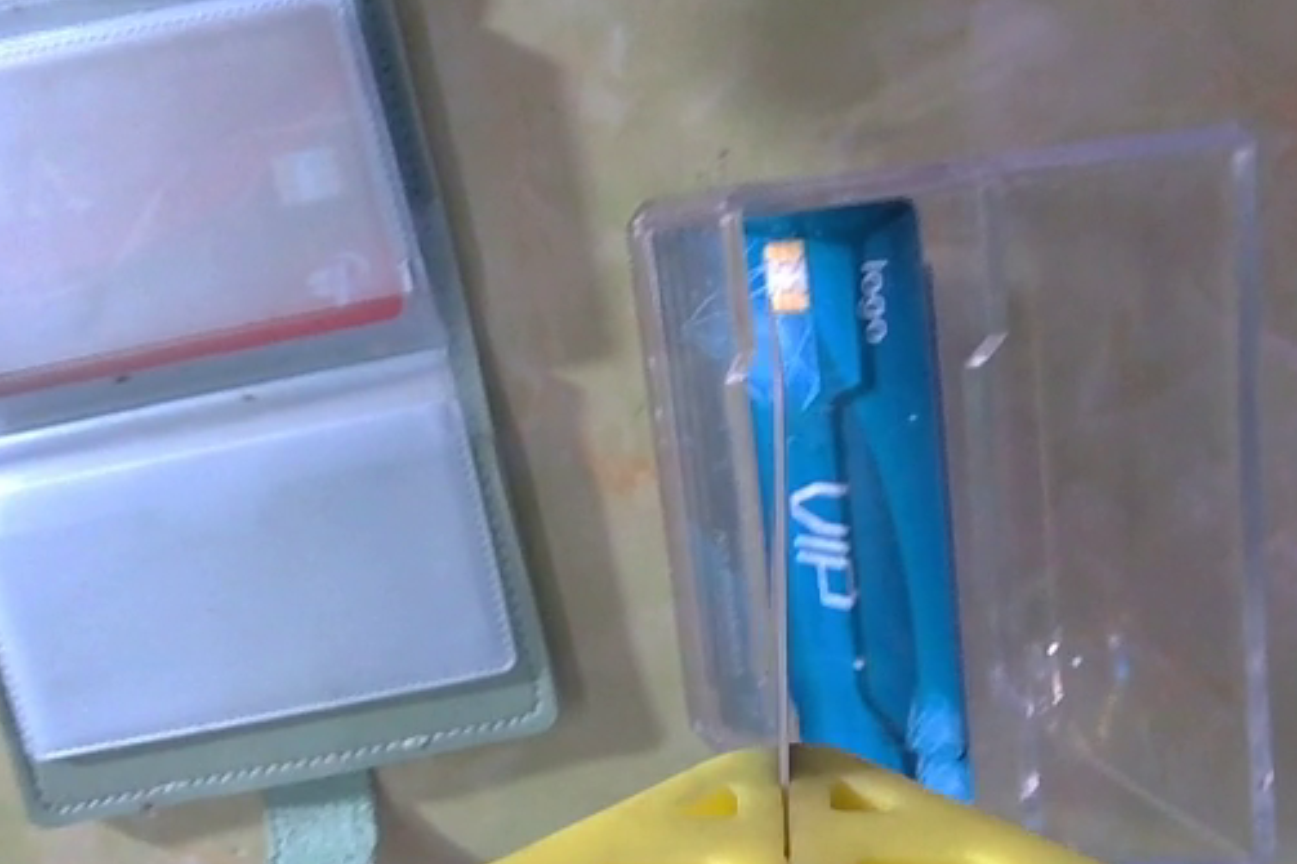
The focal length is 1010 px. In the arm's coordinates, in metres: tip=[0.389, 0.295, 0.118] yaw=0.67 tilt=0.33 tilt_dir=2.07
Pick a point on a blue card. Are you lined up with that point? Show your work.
Blue card: at (849, 519)
Where the gripper would land: (748, 536)
Offset right in the image ≈ 0.015 m
Offset up in the image ≈ 0.011 m
Image right, in the arm's axes = (cos(yaw), sin(yaw)) = (cos(0.67), sin(0.67)) = (0.784, 0.621)
Image up, in the arm's axes = (-sin(yaw), cos(yaw)) = (-0.621, 0.784)
Move = offset right · image right + offset up · image up = 0.015 · (0.784, 0.621) + 0.011 · (-0.621, 0.784) = (0.005, 0.018) m
Target = tip + move = (0.389, 0.295) + (0.005, 0.018) = (0.394, 0.313) m
Distance to move = √(0.005² + 0.018²) = 0.019 m
Lined up (within 0.02 m)? 0.019 < 0.02, so yes
